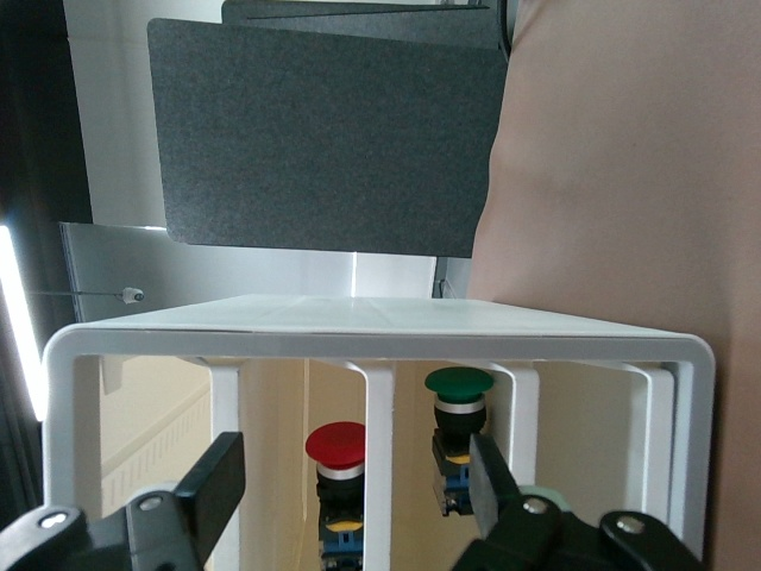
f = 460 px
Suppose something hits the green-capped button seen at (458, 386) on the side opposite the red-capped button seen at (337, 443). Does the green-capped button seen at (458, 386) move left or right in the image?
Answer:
left
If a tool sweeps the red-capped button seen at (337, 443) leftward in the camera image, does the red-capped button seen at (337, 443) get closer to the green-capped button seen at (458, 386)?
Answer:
no
